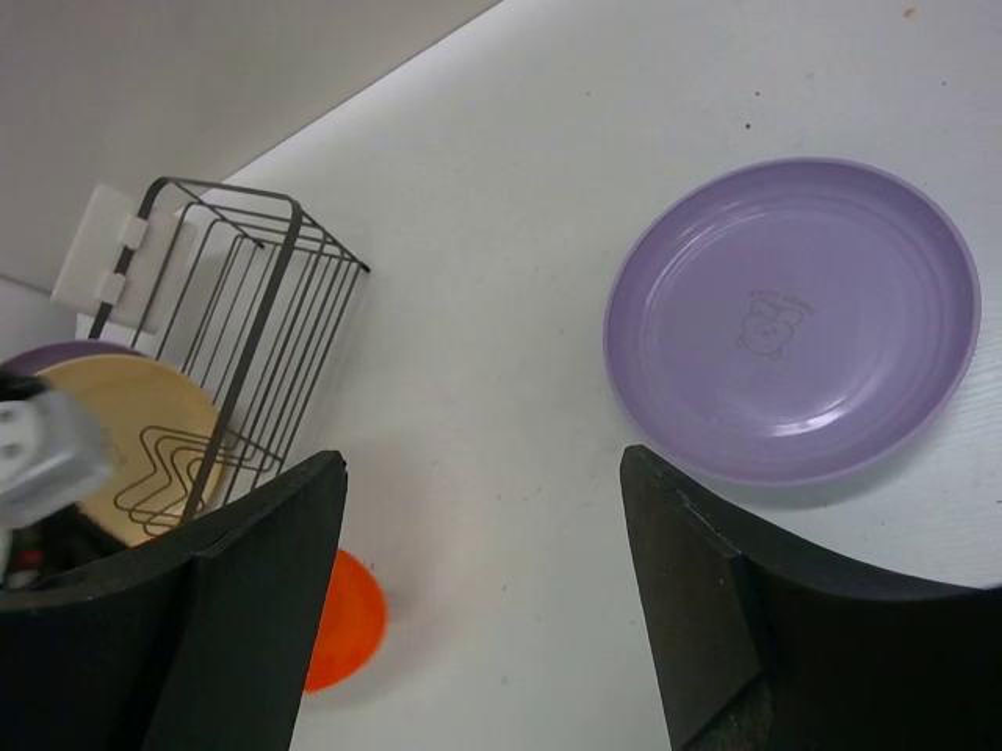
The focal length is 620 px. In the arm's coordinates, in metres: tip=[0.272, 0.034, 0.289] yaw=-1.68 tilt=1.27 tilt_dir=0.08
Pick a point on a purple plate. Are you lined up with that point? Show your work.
Purple plate: pixel (794, 312)
Where the gripper would land if lowered vertically: (730, 540)
Offset right in the image ≈ 0.058 m
Offset up in the image ≈ 0.126 m
Image right, in the arm's axes = (cos(yaw), sin(yaw)) = (cos(-1.68), sin(-1.68)) = (-0.109, -0.994)
Image up, in the arm's axes = (-sin(yaw), cos(yaw)) = (0.994, -0.109)
Move = offset right × image right + offset up × image up = 0.058 × (-0.109, -0.994) + 0.126 × (0.994, -0.109) = (0.119, -0.071) m
New position = tip + move = (0.272, 0.034) + (0.119, -0.071) = (0.391, -0.037) m
Length of the move = √(0.119² + (-0.071)²) = 0.139 m
Lined up (within 0.02 m)? 0.139 ≥ 0.02, so no
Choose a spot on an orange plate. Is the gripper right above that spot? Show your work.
Orange plate: pixel (353, 621)
Where the gripper would land if lowered vertically: (730, 540)
Offset right in the image ≈ -0.220 m
Offset up in the image ≈ -0.043 m
Image right, in the arm's axes = (cos(yaw), sin(yaw)) = (cos(-1.68), sin(-1.68)) = (-0.109, -0.994)
Image up, in the arm's axes = (-sin(yaw), cos(yaw)) = (0.994, -0.109)
Move = offset right × image right + offset up × image up = -0.220 × (-0.109, -0.994) + (-0.043) × (0.994, -0.109) = (-0.019, 0.223) m
New position = tip + move = (0.272, 0.034) + (-0.019, 0.223) = (0.253, 0.257) m
Length of the move = √((-0.019)² + 0.223²) = 0.224 m
Lined up (within 0.02 m)? 0.224 ≥ 0.02, so no
